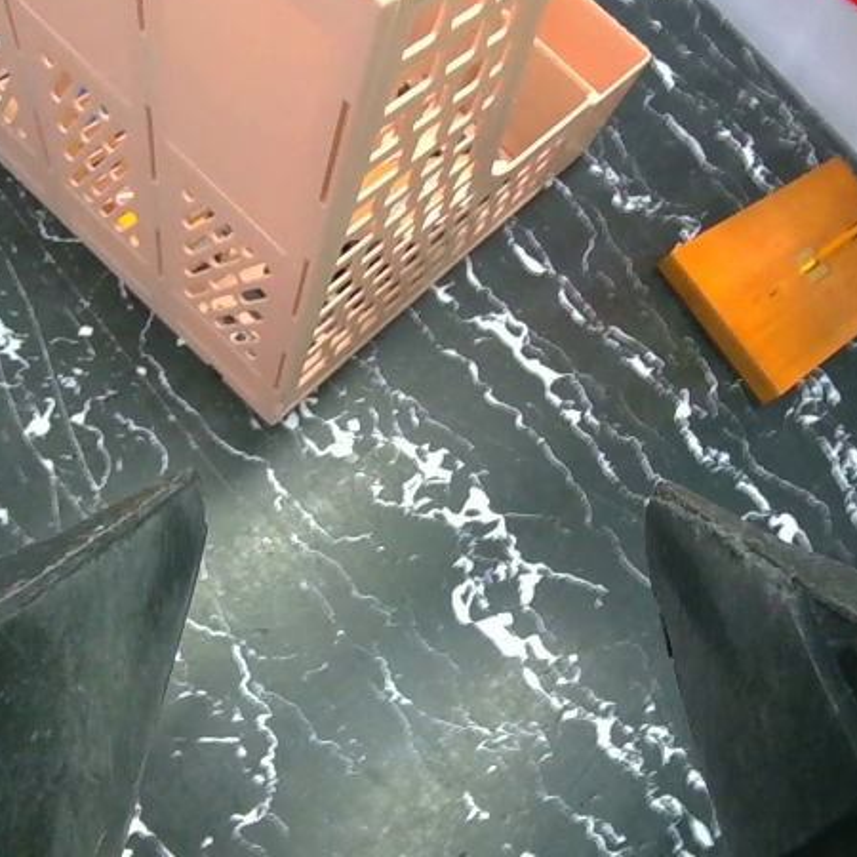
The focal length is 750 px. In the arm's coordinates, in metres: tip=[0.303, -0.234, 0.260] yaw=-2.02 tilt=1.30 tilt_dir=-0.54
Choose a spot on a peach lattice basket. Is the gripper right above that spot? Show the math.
Peach lattice basket: pixel (280, 132)
Where the gripper would land: (277, 635)
Gap right in the picture ~ -0.034 m
Gap up in the picture ~ 0.116 m
Picture right, in the arm's axes = (cos(yaw), sin(yaw)) = (cos(-2.02), sin(-2.02)) = (-0.434, -0.901)
Picture up, in the arm's axes = (-sin(yaw), cos(yaw)) = (0.901, -0.434)
Move = gap right * picture right + gap up * picture up = -0.034 * (-0.434, -0.901) + 0.116 * (0.901, -0.434) = (0.119, -0.020) m
New position = tip + move = (0.303, -0.234) + (0.119, -0.020) = (0.422, -0.254) m
Distance to move = sqrt(0.119**2 + (-0.020)**2) = 0.121 m
Lined up (within 0.02 m)? 0.121 >= 0.02, so no
